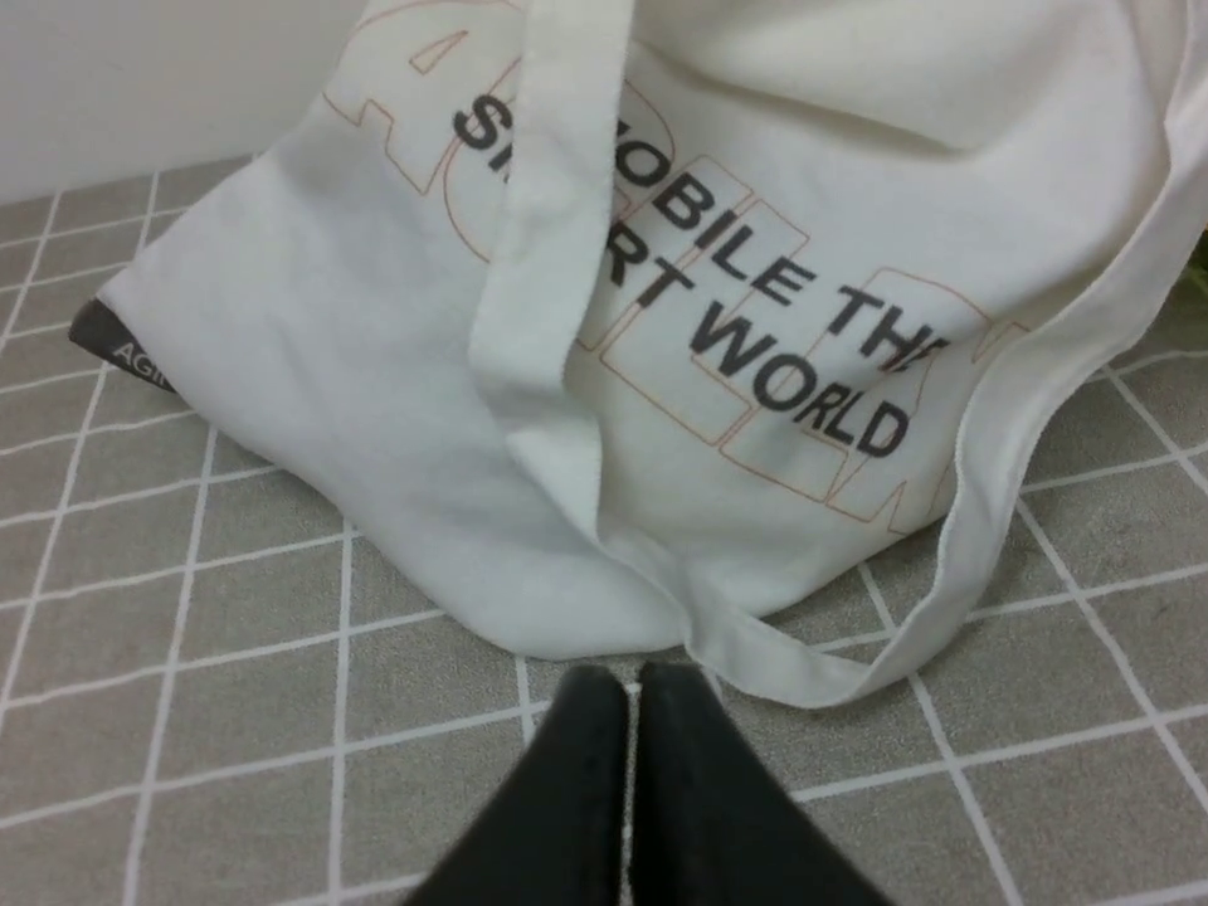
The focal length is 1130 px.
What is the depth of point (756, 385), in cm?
25.1
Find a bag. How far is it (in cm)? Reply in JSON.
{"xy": [666, 281], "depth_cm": 25.1}
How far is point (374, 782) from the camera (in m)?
0.27
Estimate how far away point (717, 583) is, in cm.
28.2
